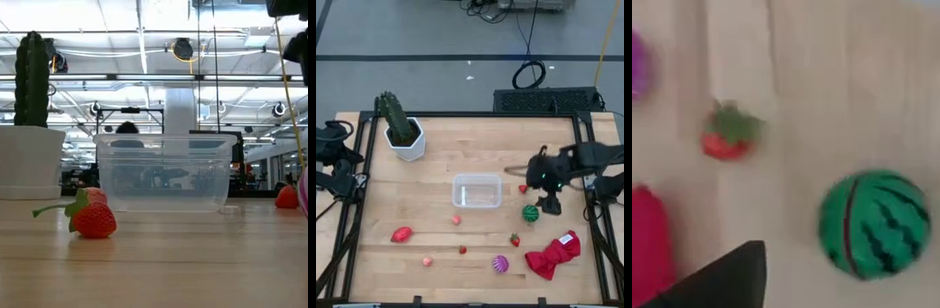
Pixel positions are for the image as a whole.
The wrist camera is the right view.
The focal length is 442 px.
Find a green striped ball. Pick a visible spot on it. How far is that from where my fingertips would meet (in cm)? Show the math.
Where the fingertips would meet: at (879, 258), depth ~ 10.9 cm
Green striped ball: at (874, 224), depth ~ 22.3 cm
Forward = object depth - fingertip depth = 22.3 - 10.9 = 11.4 cm
Right of the fingertips ~ 0.8 cm
Down from the fingertips ~ 0.2 cm
Total distance = sqrt(forward**2 + right**2 + down**2) = sqrt(11.4**2 + 0.8**2 + 0.2**2) = 11.4 cm
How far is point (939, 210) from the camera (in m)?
0.268
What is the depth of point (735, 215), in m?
0.297
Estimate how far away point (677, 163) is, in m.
0.305
